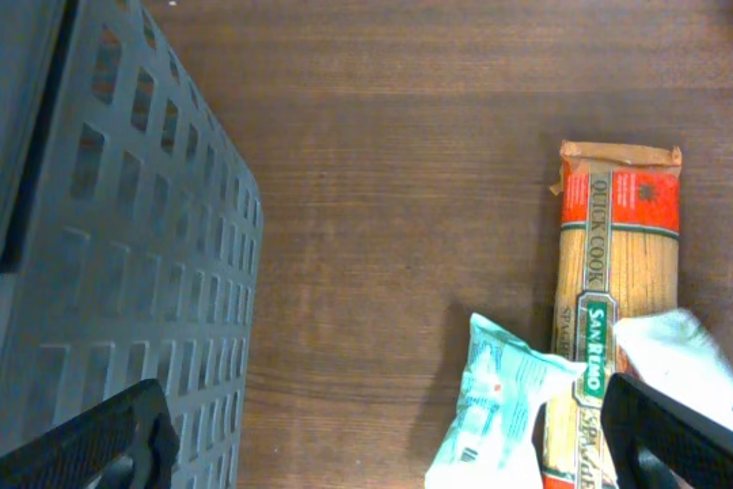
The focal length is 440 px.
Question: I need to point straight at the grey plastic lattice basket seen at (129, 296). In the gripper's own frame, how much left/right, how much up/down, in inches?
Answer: 4.0 in to the left; 0.9 in down

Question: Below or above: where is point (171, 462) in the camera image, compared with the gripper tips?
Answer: below

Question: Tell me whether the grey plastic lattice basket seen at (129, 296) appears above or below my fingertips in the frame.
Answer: above

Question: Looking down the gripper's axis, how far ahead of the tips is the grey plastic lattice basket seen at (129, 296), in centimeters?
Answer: about 7.5 cm

